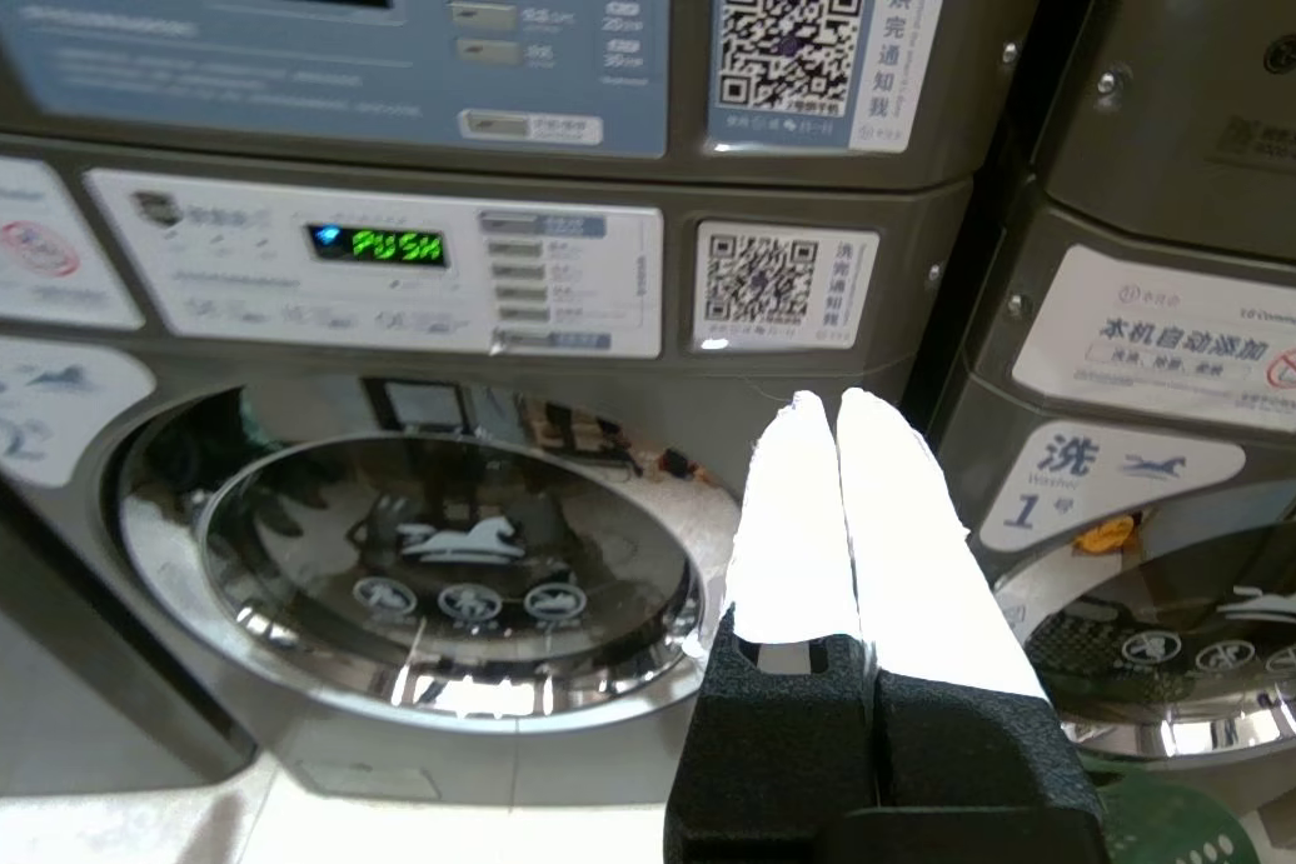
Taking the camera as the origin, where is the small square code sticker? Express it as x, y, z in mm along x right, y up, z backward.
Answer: (10, 99, -463)
